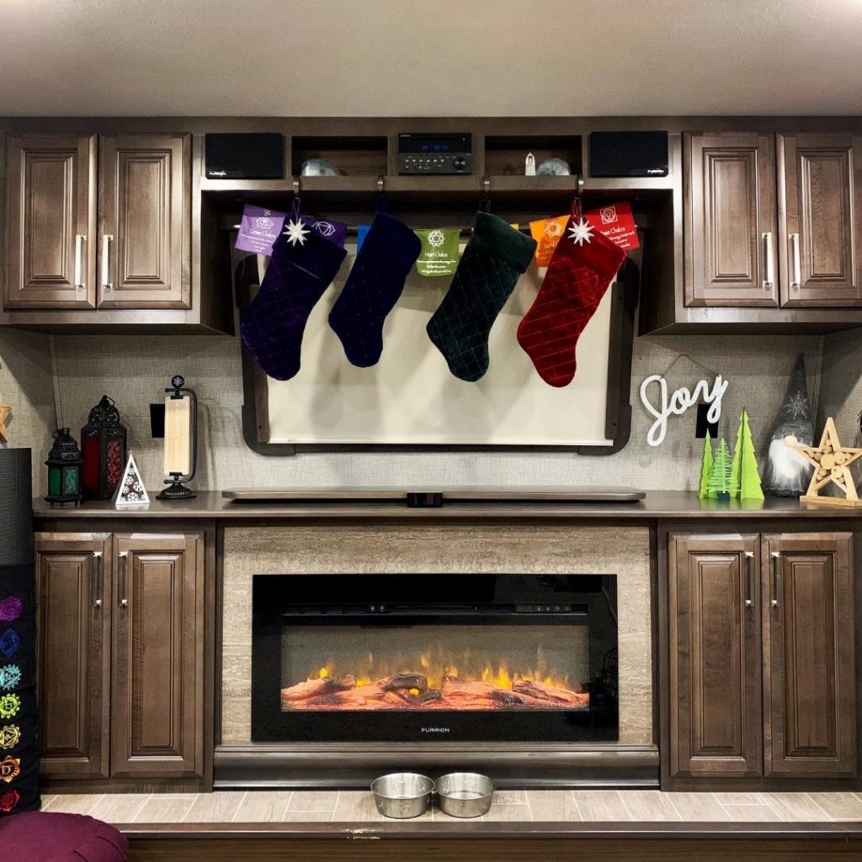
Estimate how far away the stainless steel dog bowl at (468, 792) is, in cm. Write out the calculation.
Edges: (434, 790), (494, 790)
Physical span ≈ 18.6 cm
Apparent span = 494 − 434 = 60 px
Focal length ≈ 710 px
Depth = focal length × physical span ÷ apparent span = 710 × 18.6 ÷ 60 = 220.1 cm
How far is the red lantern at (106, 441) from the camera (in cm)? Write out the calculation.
Edges: (103, 395), (103, 499)
Physical span ≈ 38.3 cm
Apparent span = 499 − 395 = 104 px
Depth = focal length × physical span ÷ apparent span = 710 × 38.3 ÷ 104 = 261.5 cm
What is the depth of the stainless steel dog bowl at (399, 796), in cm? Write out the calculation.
Edges: (371, 791), (433, 791)
Physical span ≈ 19.2 cm
Apparent span = 433 − 371 = 62 px
Depth = focal length × physical span ÷ apparent span = 710 × 19.2 ÷ 62 = 219.9 cm
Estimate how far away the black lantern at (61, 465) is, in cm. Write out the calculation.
Edges: (63, 427), (63, 503)
Physical span ≈ 26.2 cm
Apparent span = 503 − 427 = 76 px
Depth = focal length × physical span ÷ apparent span = 710 × 26.2 ÷ 76 = 244.8 cm
